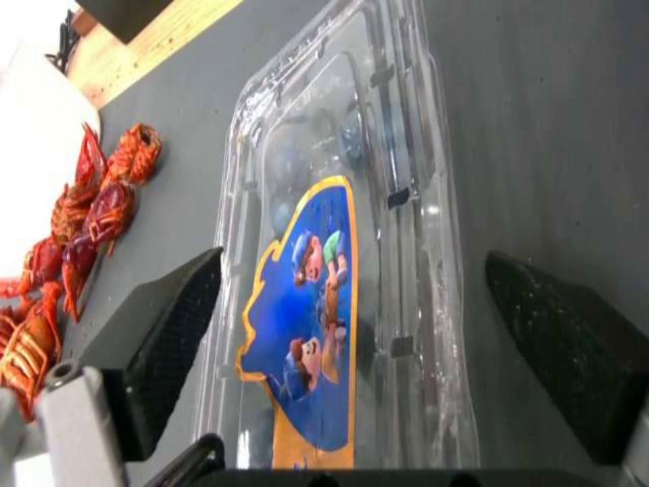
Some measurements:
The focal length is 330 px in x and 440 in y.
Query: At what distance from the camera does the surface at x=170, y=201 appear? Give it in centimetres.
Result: Depth: 25.7 centimetres.
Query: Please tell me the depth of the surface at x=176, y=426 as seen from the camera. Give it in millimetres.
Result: That's 185 millimetres.
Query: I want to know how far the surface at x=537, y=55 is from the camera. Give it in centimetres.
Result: The camera is 13.5 centimetres from the surface at x=537, y=55.
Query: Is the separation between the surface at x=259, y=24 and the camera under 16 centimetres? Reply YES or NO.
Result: NO.
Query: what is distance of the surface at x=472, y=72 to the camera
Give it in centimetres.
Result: That's 14.9 centimetres.
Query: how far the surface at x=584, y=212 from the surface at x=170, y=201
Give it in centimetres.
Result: Roughly 25.8 centimetres.
